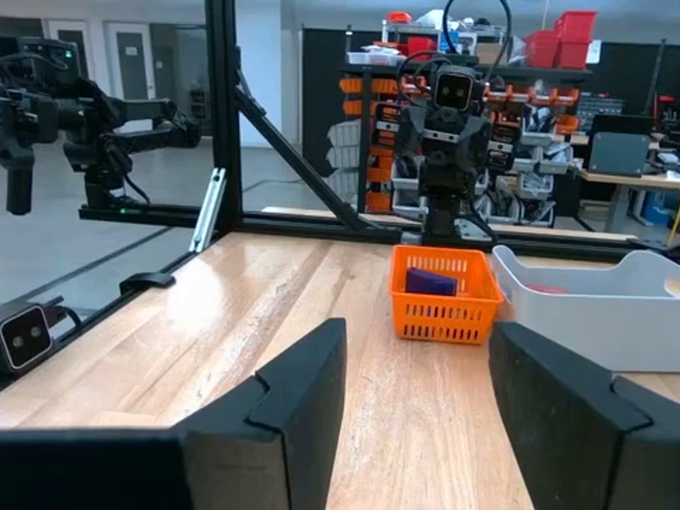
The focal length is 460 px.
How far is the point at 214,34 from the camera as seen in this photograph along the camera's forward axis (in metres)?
0.688

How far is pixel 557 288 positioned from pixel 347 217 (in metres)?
0.344

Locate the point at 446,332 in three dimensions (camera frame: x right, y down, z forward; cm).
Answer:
(10.6, 7.6, 44.3)

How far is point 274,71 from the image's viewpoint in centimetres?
458.4

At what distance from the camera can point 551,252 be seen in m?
0.695

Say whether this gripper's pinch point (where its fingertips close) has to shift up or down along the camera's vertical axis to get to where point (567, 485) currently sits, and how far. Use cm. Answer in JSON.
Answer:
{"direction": "down", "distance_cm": 1.7}

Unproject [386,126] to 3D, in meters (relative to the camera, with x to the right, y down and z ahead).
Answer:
(0.255, -0.697, 2.476)

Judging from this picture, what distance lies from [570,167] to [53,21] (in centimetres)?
511.8

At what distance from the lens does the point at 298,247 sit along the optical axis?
2.341 ft

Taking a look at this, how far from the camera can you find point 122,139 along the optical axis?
75.3cm

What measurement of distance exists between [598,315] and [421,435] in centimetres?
20.4

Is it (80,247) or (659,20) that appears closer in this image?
(80,247)

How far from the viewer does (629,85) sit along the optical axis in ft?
11.076

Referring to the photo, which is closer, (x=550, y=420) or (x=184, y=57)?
(x=550, y=420)

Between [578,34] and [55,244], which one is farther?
[55,244]

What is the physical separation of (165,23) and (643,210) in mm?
4679

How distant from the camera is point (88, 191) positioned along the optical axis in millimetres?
809

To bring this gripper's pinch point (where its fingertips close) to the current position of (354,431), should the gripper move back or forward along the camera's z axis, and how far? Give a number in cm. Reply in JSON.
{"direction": "forward", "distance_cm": 23.0}

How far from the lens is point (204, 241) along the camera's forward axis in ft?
2.306

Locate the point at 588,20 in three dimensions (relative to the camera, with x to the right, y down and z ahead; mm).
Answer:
(1060, -1000, 1861)

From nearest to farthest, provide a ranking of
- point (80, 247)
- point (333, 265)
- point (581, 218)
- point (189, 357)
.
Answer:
point (189, 357), point (333, 265), point (80, 247), point (581, 218)

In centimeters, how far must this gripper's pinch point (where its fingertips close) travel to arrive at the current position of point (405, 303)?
33.5

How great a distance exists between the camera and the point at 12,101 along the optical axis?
639 millimetres

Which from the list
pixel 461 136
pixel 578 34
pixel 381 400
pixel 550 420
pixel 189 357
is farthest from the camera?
pixel 578 34

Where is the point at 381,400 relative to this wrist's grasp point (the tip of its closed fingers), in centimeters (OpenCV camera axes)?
(1.6, 10.0, 26.3)

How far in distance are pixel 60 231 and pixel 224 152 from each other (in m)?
2.997

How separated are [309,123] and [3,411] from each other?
384.9 cm
